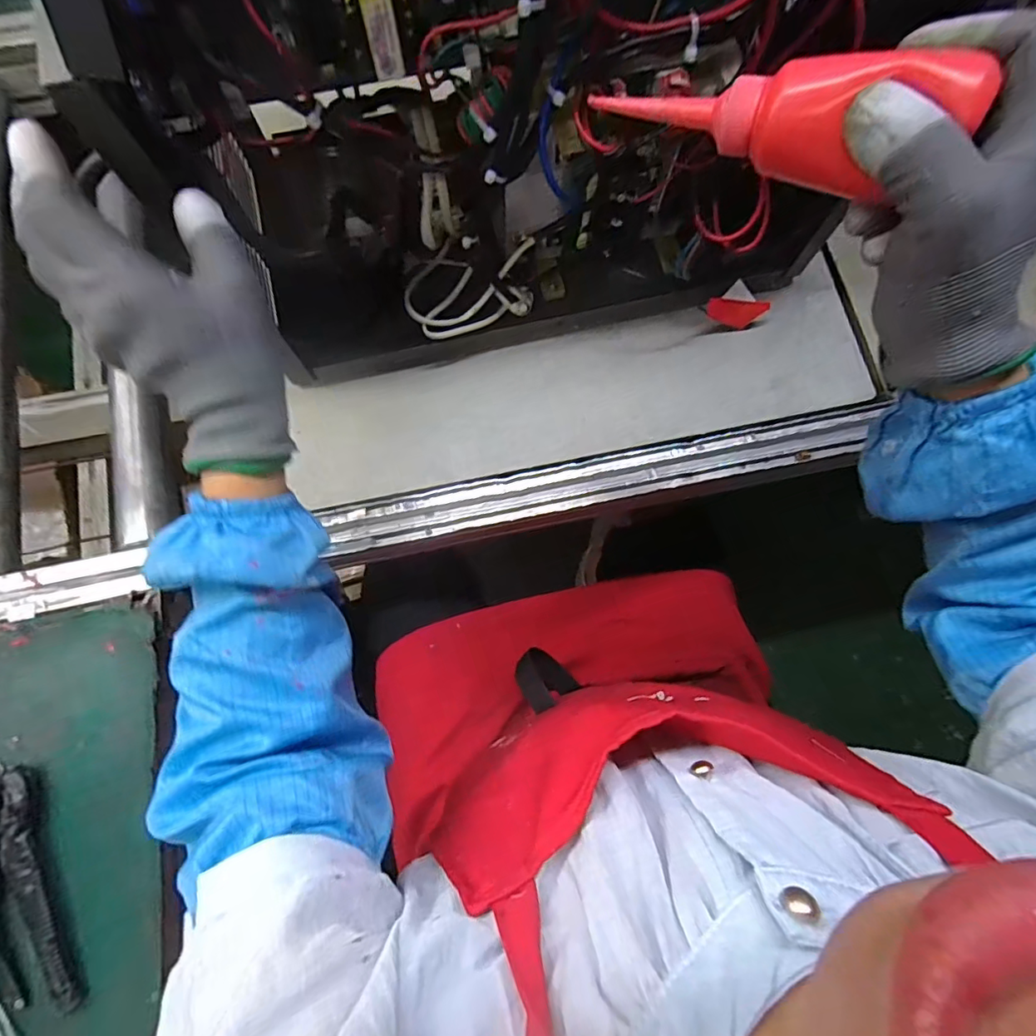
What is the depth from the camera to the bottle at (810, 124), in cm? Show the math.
Edge pixels: (586, 103), (1003, 72)
Real size across the view ≈ 19.5 cm
Size in the image = √((1003 - 586)² + (103 - 72)²) = 418 px
Focal length ≈ 520 px
Distance = focal length × real size / size in the image = 520 × 19.5 / 418 = 24.3 cm
